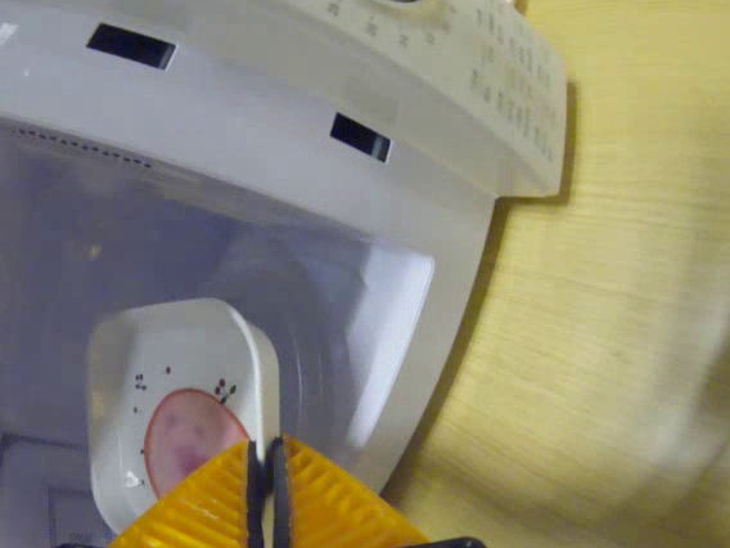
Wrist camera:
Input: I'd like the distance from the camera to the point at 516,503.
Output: About 18.9 centimeters.
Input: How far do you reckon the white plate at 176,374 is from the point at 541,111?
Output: About 22.7 centimeters.
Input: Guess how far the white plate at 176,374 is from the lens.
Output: About 15.7 centimeters.
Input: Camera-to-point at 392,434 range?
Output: About 22.6 centimeters.
